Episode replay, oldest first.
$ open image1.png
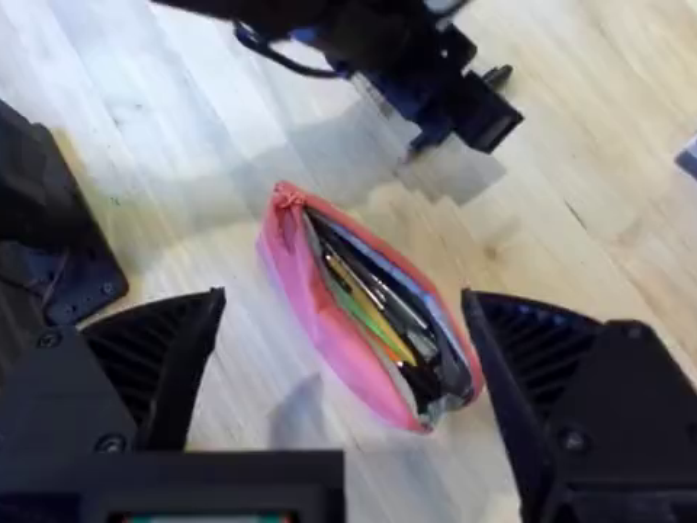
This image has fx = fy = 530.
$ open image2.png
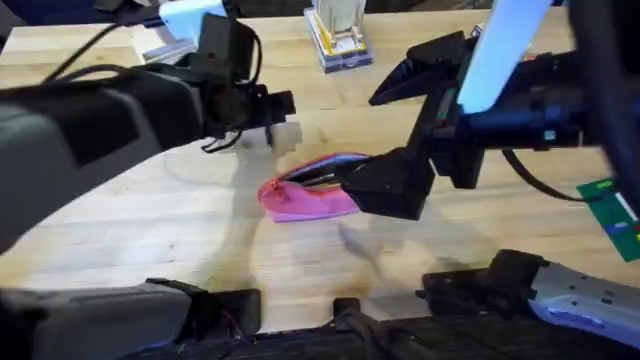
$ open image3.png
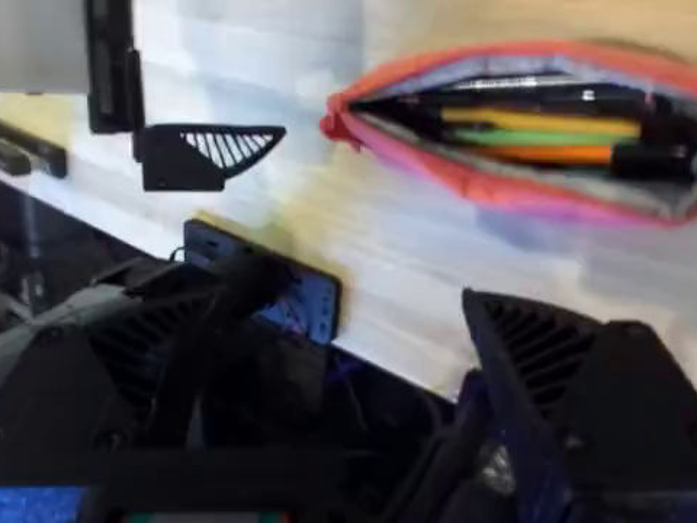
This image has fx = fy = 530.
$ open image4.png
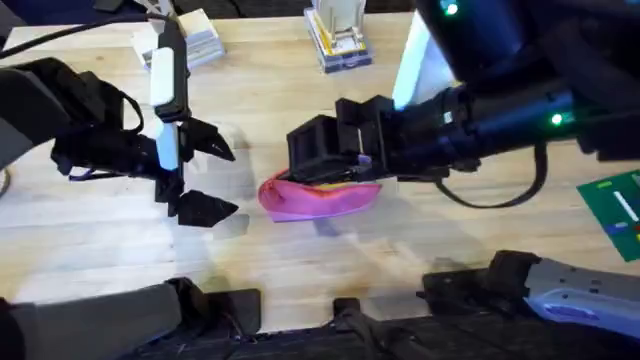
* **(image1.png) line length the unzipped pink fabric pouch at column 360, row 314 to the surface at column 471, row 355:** 0.10m
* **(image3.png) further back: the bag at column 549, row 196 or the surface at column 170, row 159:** the surface at column 170, row 159
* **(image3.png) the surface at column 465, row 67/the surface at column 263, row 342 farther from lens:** the surface at column 263, row 342
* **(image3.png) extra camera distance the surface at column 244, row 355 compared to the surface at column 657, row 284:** 1.65m
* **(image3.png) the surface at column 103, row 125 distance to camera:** 0.32m
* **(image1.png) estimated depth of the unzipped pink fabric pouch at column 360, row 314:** 0.43m
